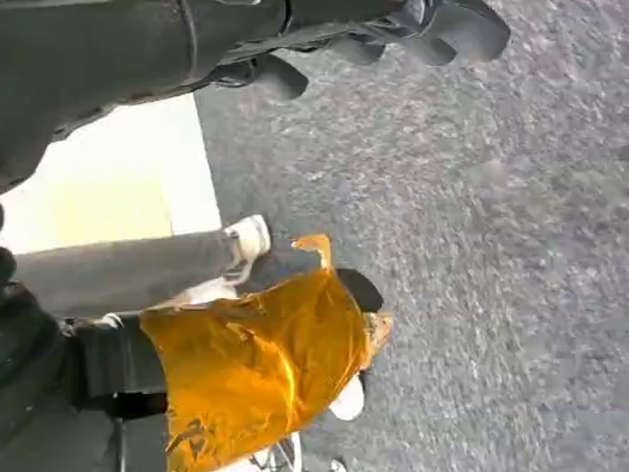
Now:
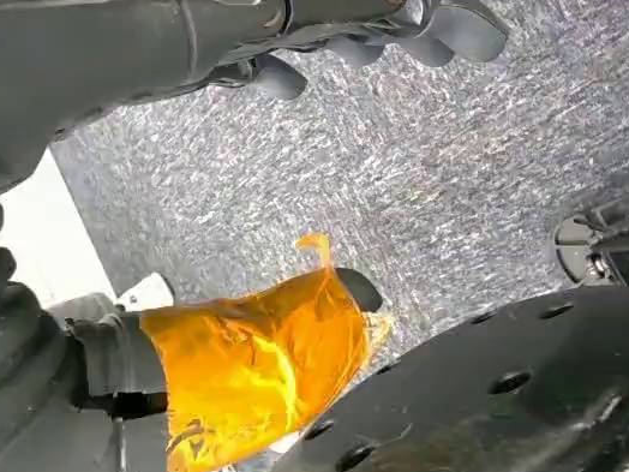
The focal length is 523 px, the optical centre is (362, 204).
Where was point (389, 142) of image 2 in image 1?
[519, 149]
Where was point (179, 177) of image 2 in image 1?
[298, 129]
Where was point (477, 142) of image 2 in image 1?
[621, 175]
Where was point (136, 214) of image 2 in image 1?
[252, 154]
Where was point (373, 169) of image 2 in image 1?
[495, 173]
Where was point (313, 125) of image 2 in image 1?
[442, 111]
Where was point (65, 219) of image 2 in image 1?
[189, 142]
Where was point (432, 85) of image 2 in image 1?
[585, 100]
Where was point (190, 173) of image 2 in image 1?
[309, 128]
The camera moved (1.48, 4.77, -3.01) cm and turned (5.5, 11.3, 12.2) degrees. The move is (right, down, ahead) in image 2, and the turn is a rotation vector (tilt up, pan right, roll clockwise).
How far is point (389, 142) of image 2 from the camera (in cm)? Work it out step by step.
Same point in image 1: (519, 149)
Lens distortion: small
Corrected for the turn = (519, 149) rotated by (-5.5, -11.3, -12.2) degrees = (402, 180)
Disparity in y = 180 - 142 = 38 px
Pixels from centre = 180 - 204 = -24 px
Depth = (focal length × move down - pixels from centre × move ahead) / disparity = (523 × 4.77 - (-24) × (-3.01)) / 38 = (2494.71 - 72.24) / 38 = 2422.47 / 38 = 63.7 cm
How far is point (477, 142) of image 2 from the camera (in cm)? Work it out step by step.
Same point in image 1: (621, 175)
Lens distortion: small
Corrected for the turn = (621, 175) rotated by (-5.5, -11.3, -12.2) degrees = (497, 186)
Disparity in y = 186 - 142 = 44 px
Pixels from centre = 186 - 204 = -18 px
Depth = (focal length × move down - pixels from centre × move ahead) / disparity = (523 × 4.77 - (-18) × (-3.01)) / 44 = (2494.71 - 54.18) / 44 = 2440.53 / 44 = 55.5 cm
